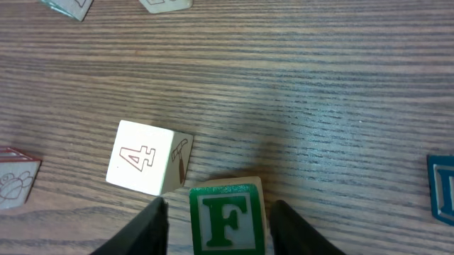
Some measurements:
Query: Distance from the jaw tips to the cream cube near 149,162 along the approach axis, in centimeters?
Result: Close to 1.7 centimeters.
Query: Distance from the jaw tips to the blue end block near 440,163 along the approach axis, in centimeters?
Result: Close to 1.5 centimeters.
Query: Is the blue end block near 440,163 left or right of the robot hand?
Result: My answer: right.
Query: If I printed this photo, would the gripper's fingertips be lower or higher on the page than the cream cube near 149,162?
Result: The gripper's fingertips are lower in the photo.
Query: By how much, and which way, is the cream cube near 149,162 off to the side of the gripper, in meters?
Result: Probably 0.034 meters left.
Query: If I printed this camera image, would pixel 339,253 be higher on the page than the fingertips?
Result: No.
